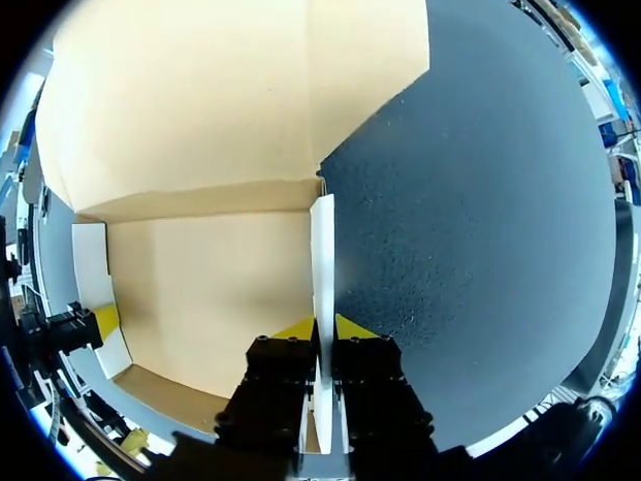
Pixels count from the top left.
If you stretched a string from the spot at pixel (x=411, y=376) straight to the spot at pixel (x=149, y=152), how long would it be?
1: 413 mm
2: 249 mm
2
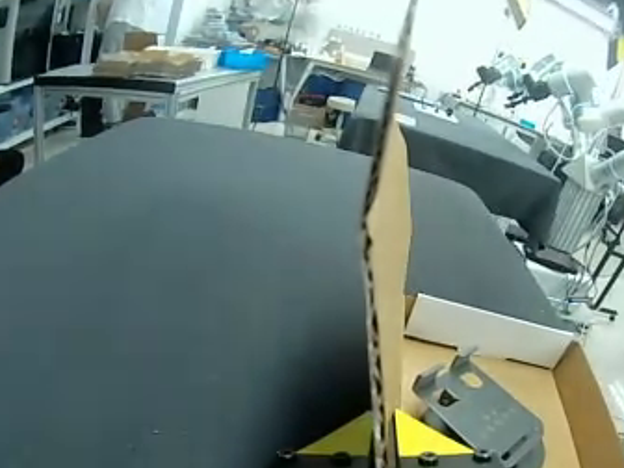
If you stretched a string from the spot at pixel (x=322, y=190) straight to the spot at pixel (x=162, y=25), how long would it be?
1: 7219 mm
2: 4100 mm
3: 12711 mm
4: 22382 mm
2
